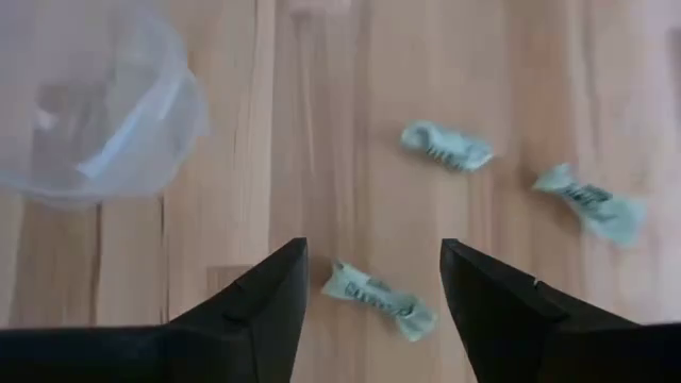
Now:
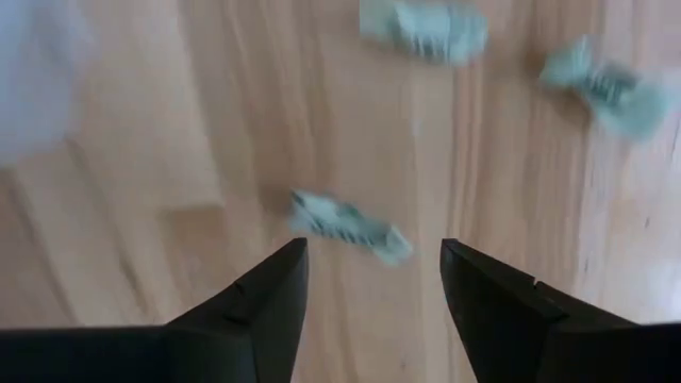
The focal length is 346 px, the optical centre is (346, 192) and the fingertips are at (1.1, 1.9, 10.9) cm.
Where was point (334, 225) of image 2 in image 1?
[366, 290]
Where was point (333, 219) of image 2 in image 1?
[365, 286]
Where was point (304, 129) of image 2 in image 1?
[349, 211]
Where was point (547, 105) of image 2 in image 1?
[544, 215]
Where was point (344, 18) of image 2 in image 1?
[390, 135]
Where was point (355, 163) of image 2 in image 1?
[389, 241]
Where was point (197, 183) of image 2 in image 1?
[252, 244]
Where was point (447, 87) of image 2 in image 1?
[463, 192]
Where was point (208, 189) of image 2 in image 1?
[260, 251]
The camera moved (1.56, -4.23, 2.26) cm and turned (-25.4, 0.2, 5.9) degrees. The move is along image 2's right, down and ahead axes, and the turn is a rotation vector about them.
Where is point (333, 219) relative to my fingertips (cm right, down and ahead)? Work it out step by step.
Same point in image 1: (365, 286)
Lens distortion: small
Corrected for the turn = (365, 286) rotated by (25.4, -0.2, -5.9) degrees = (365, 128)
Shift in y = 128 - 219 = -91 px
Pixels from centre = 128 - 192 = -64 px
Depth = (focal length · move down - pixels from centre · move ahead) / shift = (346 · (-4.23) - (-64) · 2.26) / (-91) = (-1463.58 - (-144.64)) / (-91) = -1318.94 / (-91) = 14.5 cm
Right of the camera = (x - centre x) · depth / focal length = (333 - 346) · 14.5 / 346 = -0.5 cm
Down from the camera = (y - centre y) · depth / focal length = (219 - 192) · 14.5 / 346 = 1.1 cm
From the fingertips = (right, down, depth) - fingertips = (-0.5, 1.1, 14.5) - (1.1, 1.9, 10.9) = (-1.6, -0.8, 3.6) cm
Between the fingers? no
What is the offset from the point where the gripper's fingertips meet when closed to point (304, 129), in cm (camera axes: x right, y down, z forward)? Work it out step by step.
Same point in image 1: (349, 211)
Lens distortion: small
Corrected for the turn = (349, 211) rotated by (25.4, -0.2, -5.9) degrees = (342, 50)
Shift in y = 50 - 129 = -79 px
Pixels from centre = 50 - 192 = -142 px
Depth = (focal length · move down - pixels from centre · move ahead) / shift = (346 · (-4.23) - (-142) · 2.26) / (-79) = (-1463.58 - (-320.92)) / (-79) = -1142.66 / (-79) = 14.5 cm
Right of the camera = (x - centre x) · depth / focal length = (304 - 346) · 14.5 / 346 = -1.8 cm
Down from the camera = (y - centre y) · depth / focal length = (129 - 192) · 14.5 / 346 = -2.6 cm
From the fingertips = (right, down, depth) - fingertips = (-1.8, -2.6, 14.5) - (1.1, 1.9, 10.9) = (-2.9, -4.5, 3.6) cm
Between the fingers? no
